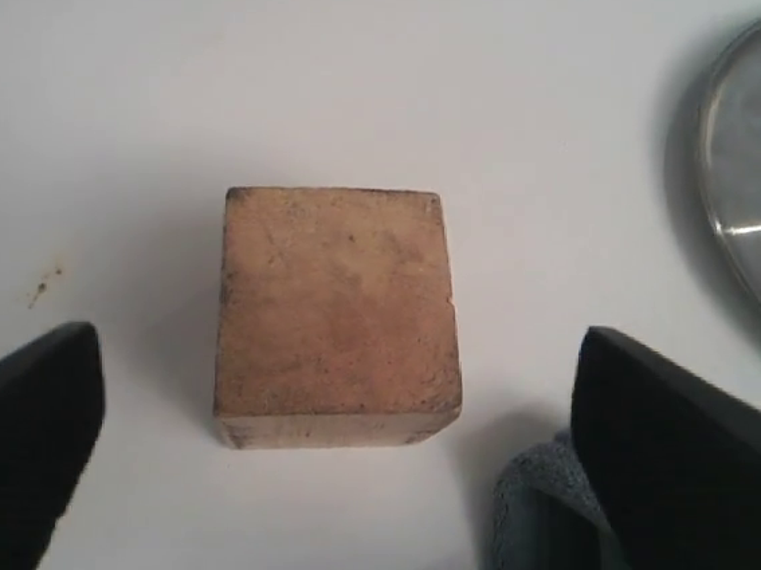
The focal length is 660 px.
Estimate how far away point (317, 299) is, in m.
0.22
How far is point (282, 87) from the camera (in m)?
0.35
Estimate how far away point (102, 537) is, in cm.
25.5
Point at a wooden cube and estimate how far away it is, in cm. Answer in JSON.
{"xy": [334, 309], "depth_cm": 21.9}
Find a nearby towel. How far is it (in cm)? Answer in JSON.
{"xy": [526, 511], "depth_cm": 25.1}
